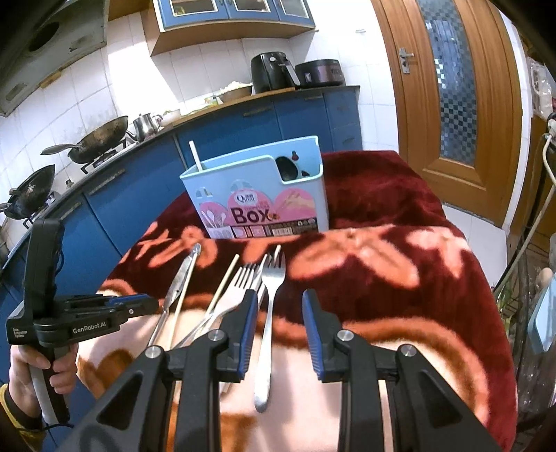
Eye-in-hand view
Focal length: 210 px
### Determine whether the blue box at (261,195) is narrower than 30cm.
yes

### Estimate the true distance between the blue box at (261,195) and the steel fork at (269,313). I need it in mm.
My estimate is 138mm.

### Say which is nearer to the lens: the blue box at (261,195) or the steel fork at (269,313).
The steel fork, by the look of it.

